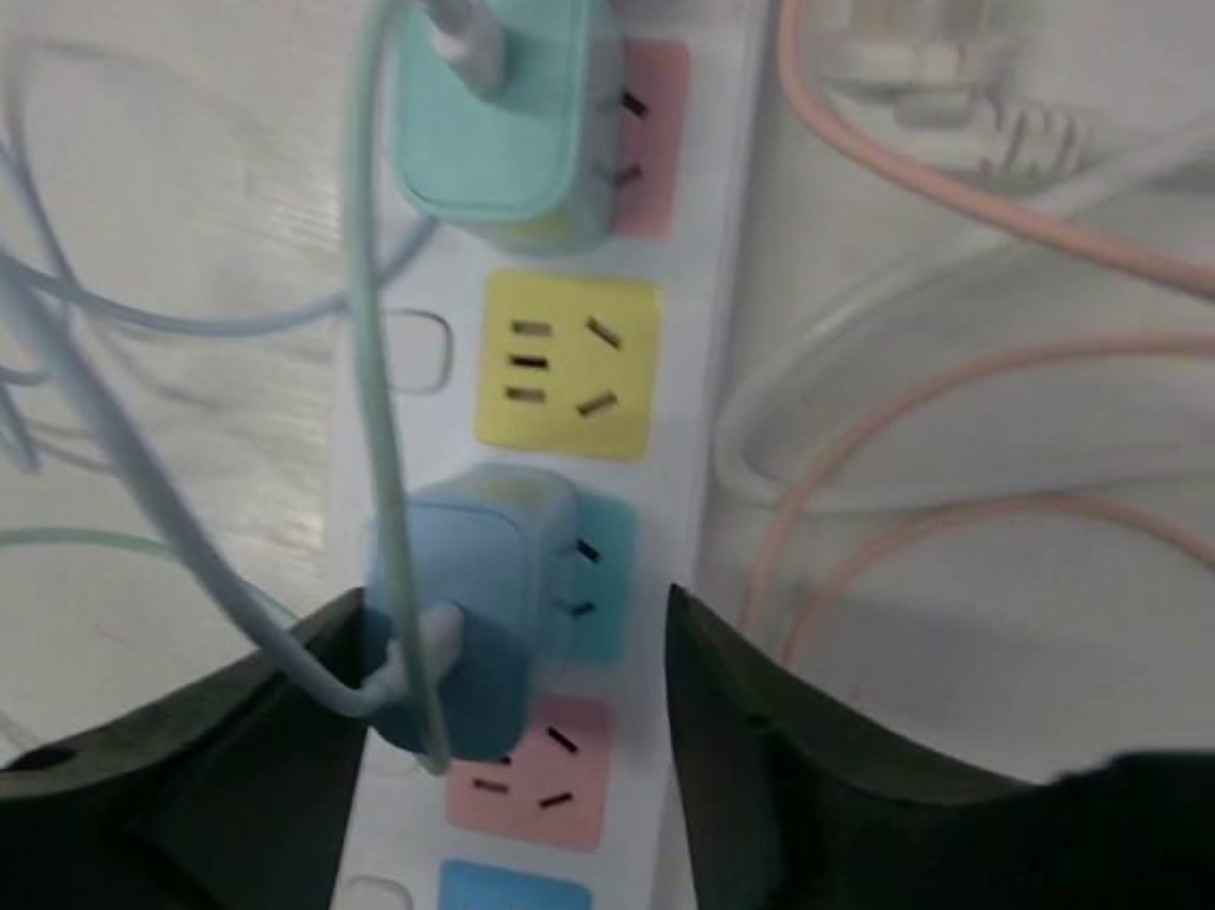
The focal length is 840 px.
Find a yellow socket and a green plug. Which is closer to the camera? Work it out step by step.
Yellow socket: pixel (575, 370), depth ≈ 17.3 cm
Green plug: pixel (494, 110), depth ≈ 12.9 cm
Compare the depths: 12.9 < 17.3
Answer: green plug
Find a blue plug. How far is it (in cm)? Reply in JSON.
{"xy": [485, 609], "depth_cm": 13.1}
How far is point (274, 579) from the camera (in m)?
0.214
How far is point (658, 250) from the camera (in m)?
0.174
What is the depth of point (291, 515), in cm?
21.0
